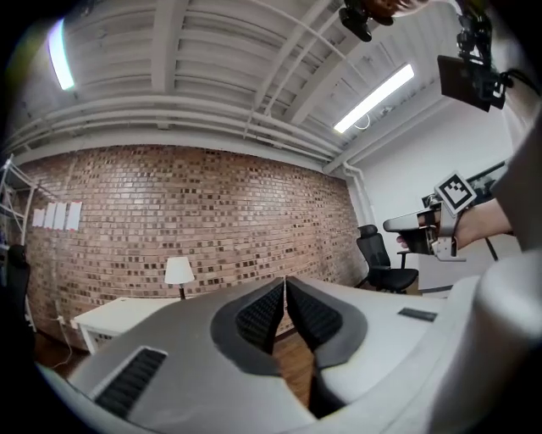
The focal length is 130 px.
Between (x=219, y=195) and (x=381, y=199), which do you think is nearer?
(x=219, y=195)

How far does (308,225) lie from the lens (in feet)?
5.875

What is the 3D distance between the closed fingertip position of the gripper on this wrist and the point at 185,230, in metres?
1.256

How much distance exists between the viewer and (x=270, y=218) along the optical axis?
1.516 m

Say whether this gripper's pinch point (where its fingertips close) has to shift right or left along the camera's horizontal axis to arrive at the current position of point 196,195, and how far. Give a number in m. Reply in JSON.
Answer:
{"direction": "left", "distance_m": 0.831}

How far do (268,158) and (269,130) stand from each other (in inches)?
16.41

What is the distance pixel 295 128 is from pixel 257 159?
2.141 ft

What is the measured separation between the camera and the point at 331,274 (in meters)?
1.764

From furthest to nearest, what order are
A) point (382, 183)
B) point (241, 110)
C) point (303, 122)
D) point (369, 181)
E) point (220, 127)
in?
1. point (369, 181)
2. point (382, 183)
3. point (303, 122)
4. point (220, 127)
5. point (241, 110)

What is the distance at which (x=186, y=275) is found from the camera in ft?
2.339

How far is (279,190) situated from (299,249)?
830mm

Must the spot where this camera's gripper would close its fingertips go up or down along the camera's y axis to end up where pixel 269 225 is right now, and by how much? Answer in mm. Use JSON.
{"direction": "down", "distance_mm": 79}

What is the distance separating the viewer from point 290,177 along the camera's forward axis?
1889 millimetres

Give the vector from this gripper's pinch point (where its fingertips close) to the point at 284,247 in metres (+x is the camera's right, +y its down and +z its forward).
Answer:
(0.061, 0.336, 1.385)

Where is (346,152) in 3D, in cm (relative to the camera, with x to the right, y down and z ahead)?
(120.9, -110.6, 197.3)

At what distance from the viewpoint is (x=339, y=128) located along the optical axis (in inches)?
51.79

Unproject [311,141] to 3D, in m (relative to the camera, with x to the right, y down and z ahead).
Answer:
(0.573, -1.270, 2.022)

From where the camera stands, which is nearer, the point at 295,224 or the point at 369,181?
the point at 295,224

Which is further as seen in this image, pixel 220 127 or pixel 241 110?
pixel 220 127

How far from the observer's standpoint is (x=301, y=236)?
1.676m

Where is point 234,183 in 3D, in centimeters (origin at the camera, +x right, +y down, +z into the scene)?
(-50.7, -35.7, 139.9)

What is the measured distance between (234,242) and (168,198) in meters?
0.783

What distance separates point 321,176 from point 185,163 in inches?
86.29

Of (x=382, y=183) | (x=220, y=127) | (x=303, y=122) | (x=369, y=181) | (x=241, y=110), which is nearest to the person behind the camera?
(x=241, y=110)

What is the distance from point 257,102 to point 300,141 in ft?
2.640

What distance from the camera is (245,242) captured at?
1.283 m

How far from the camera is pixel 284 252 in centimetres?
147.5
